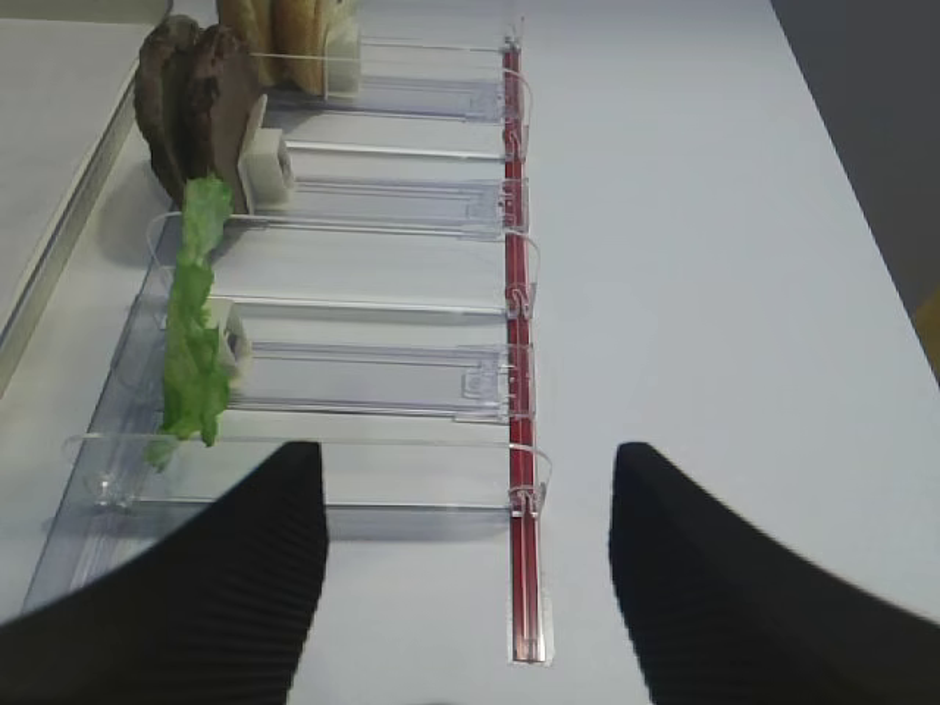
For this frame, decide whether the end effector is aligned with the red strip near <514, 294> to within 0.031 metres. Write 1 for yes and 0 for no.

0

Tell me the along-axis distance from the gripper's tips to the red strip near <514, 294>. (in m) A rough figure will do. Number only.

0.24

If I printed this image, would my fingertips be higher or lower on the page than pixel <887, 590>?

higher

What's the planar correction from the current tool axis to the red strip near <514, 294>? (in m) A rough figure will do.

right by 0.02; down by 0.05

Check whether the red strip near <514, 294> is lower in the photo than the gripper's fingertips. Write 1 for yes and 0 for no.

0

